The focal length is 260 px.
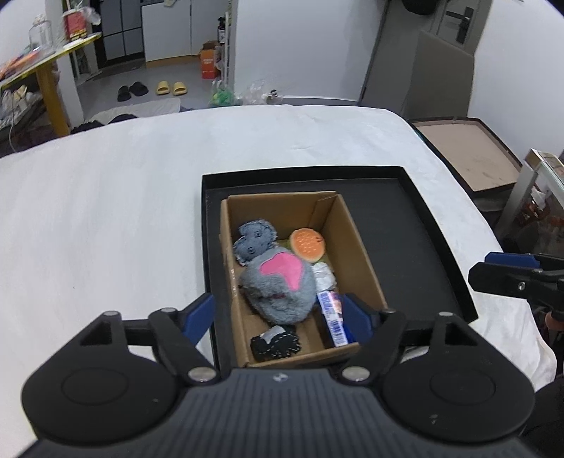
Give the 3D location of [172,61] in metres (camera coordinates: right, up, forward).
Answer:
(-1.035, 1.688, 2.009)

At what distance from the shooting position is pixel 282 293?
274 mm

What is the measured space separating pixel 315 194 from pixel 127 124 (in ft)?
1.893

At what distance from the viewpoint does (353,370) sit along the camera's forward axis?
6.1 centimetres

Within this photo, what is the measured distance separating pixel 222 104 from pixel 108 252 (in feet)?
4.222

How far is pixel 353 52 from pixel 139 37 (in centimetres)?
230.6

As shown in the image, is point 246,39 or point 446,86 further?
point 246,39

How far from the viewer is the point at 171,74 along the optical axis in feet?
6.032

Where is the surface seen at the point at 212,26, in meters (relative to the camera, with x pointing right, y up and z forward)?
(-0.614, 1.937, 1.816)

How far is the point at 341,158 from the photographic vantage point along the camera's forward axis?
56.3cm

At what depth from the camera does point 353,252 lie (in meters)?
0.312

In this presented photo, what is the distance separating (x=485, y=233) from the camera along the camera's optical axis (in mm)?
460

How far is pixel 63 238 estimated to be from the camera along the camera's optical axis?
35.7 centimetres

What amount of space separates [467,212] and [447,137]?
1.165 feet

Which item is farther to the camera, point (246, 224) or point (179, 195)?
point (179, 195)

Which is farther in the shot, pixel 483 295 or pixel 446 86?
pixel 446 86

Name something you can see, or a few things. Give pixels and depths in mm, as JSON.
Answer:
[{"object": "cardboard box", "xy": [355, 253], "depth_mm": 305}, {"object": "black tray", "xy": [416, 240], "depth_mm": 436}, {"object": "blue-and-white packet", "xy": [333, 316], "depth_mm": 280}, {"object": "white-covered table", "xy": [105, 211], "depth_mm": 404}, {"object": "burger plush", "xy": [307, 244], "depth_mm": 355}]

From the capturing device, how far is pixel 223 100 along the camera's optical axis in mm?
1372
